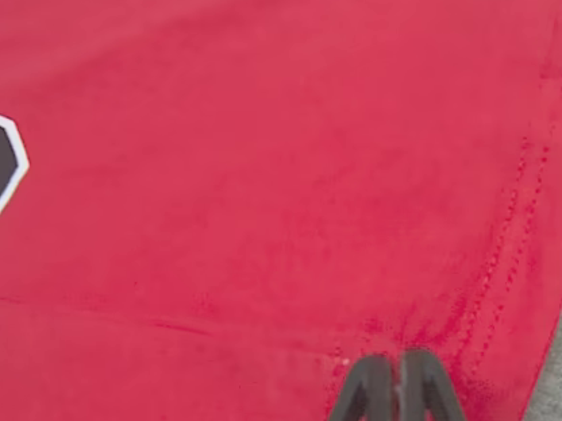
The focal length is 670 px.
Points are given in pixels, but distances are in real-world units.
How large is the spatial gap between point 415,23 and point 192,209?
0.233ft

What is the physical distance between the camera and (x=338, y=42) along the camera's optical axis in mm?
174

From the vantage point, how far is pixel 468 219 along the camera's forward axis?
139 mm

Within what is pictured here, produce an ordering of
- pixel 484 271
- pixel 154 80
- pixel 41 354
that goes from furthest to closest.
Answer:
pixel 154 80
pixel 41 354
pixel 484 271

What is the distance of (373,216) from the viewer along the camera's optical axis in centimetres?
14.7

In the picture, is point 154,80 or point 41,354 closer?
point 41,354

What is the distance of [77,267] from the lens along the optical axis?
6.40 inches

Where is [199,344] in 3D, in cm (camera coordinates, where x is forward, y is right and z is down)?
(14.3, -1.7, 2.9)

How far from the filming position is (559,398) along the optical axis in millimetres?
119

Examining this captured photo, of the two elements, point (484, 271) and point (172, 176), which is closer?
point (484, 271)

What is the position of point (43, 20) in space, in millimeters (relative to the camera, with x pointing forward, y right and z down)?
(206, -65, -52)

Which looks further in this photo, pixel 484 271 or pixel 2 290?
pixel 2 290

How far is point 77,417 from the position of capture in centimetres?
14.3

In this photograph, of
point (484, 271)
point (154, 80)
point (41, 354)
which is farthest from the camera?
point (154, 80)

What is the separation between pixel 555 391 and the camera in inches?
4.70

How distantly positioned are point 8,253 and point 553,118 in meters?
0.13

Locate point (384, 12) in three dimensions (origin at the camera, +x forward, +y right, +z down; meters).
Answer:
(0.174, 0.026, -0.049)

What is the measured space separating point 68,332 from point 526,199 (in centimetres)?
10.4

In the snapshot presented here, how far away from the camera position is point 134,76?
18.5cm

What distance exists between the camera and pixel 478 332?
0.13 m

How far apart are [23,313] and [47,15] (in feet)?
0.30

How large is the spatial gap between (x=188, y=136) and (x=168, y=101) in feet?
0.04
